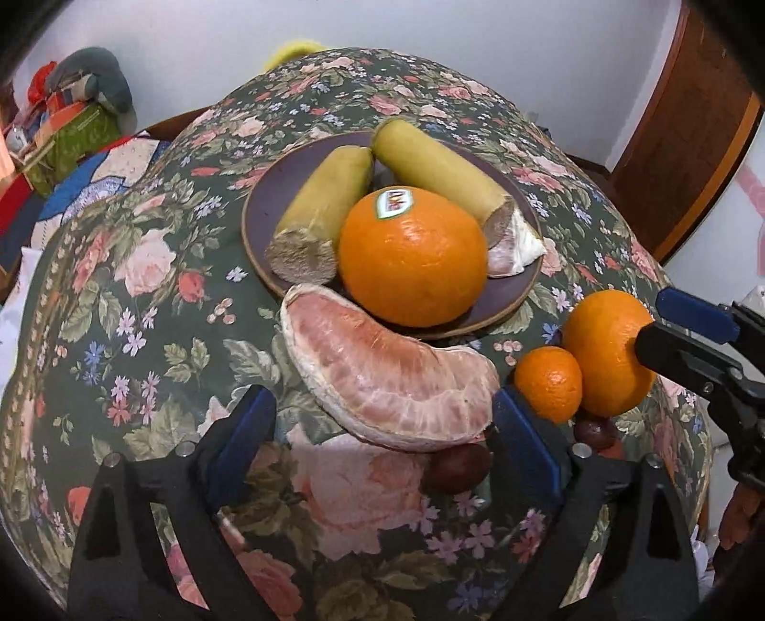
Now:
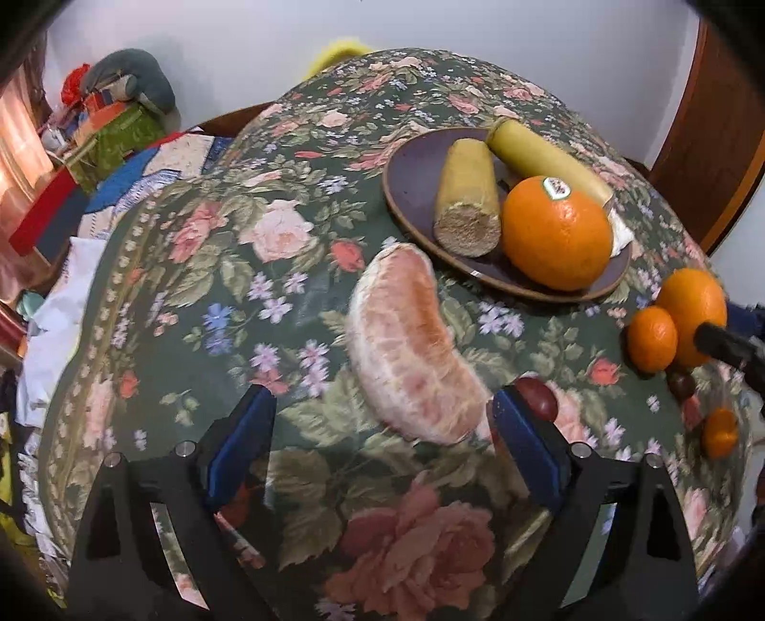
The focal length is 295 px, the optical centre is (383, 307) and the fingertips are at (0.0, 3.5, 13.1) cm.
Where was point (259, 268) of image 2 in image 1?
[127, 303]
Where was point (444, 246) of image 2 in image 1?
[280, 277]
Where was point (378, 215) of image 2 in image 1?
[234, 241]
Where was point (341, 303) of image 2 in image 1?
[180, 335]
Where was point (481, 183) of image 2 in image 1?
[320, 203]
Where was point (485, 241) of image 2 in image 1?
[321, 271]
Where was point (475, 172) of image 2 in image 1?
[324, 189]
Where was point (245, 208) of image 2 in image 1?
[124, 240]
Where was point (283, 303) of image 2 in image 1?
[140, 337]
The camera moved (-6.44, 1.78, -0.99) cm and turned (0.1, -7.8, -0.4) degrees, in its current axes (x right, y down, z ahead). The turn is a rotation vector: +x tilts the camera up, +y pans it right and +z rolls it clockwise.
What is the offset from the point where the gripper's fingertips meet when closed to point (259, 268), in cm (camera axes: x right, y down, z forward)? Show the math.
In image 1: (127, 303)
Lens distortion: too large to triangulate
Depth by eye ~ 15.2 cm
Right of the camera ~ -6.9 cm
Down from the camera ~ -2.2 cm
From the fingertips = (right, down, depth) - fingertips = (-6.9, -2.2, 15.2) - (0.0, 3.5, 13.1) = (-6.9, -5.7, 2.1) cm
If I closed now, would that point be between the fingertips? no
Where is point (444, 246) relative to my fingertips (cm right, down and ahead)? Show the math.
In image 1: (280, 277)
Lens distortion: small
With the camera's turn undone = (280, 277) rotated by (-0.1, 7.8, 0.4) degrees = (323, 278)
Parallax in x = 323 - 444 = -121 px
Pixels from centre = 323 - 383 = -60 px
Depth = (focal length * move right - pixels from centre * move ahead) / parallax = (295 * (-6.44) - (-60) * (-0.99)) / (-121) = (-1899.8 - 59.4) / (-121) = -1959.2 / (-121) = 16.2 cm
Right of the camera ~ 3.5 cm
Down from the camera ~ -3.5 cm
From the fingertips = (right, down, depth) - fingertips = (3.5, -3.5, 16.2) - (0.0, 3.5, 13.1) = (3.5, -7.0, 3.1) cm
If I closed now, would that point be between the fingertips? no
